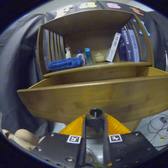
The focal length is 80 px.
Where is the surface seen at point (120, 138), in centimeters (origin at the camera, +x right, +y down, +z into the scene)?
(3.6, 6.7, 5.4)

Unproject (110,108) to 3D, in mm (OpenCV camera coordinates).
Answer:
(54, 59, 146)

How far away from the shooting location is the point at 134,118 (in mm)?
145

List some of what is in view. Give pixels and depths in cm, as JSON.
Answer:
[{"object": "countertop", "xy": [121, 63], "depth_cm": 27.9}, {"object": "small lidded jar", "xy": [99, 57], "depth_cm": 48.8}, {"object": "wooden drawer", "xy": [107, 95], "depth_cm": 13.7}, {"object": "folded blue towel", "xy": [65, 63], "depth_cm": 36.7}, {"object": "black knob", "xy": [95, 112], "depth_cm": 14.3}]

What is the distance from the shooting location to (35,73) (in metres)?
0.69

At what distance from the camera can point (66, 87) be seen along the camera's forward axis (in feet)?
0.48

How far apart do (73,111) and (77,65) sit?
0.894 feet

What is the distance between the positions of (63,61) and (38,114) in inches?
12.05

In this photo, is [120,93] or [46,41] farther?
[46,41]

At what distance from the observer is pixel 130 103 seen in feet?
0.44

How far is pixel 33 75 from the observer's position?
0.68m

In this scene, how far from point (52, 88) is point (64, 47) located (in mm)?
613

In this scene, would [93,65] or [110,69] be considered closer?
[93,65]

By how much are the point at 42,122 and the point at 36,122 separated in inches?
2.96

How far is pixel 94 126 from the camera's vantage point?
11.7 cm

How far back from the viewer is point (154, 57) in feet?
1.63

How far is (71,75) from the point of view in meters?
0.46

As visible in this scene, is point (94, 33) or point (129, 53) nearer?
point (129, 53)
